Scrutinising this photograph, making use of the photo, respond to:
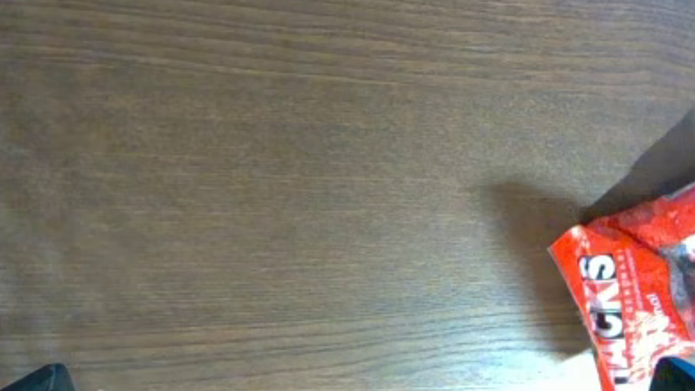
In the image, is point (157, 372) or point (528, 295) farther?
point (528, 295)

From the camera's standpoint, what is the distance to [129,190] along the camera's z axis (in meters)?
0.311

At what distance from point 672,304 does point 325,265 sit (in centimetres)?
20.1

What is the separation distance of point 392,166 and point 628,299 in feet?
0.500

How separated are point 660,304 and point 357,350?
0.176 metres

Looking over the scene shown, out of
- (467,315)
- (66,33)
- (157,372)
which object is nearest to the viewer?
(66,33)

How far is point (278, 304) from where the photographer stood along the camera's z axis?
1.085 feet

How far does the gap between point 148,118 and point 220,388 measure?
15.5cm

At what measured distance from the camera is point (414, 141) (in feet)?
1.082

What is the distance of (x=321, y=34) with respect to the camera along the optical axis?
1.032 feet

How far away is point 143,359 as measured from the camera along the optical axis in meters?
0.324

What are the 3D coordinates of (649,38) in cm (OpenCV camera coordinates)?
(18.4, -9.5, 34.2)

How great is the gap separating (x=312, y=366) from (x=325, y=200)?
0.098m

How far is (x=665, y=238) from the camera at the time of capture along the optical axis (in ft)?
1.088

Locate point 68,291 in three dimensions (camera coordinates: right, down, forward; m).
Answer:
(-0.148, 0.051, 0.313)

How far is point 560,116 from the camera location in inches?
13.41

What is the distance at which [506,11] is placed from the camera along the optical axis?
32.8 cm

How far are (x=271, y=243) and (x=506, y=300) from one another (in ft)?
0.482

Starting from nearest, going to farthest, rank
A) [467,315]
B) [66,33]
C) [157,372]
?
[66,33], [157,372], [467,315]

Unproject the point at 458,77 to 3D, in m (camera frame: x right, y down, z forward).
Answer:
(0.064, -0.067, 0.329)

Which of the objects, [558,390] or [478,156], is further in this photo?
[558,390]

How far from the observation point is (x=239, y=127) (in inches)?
12.39
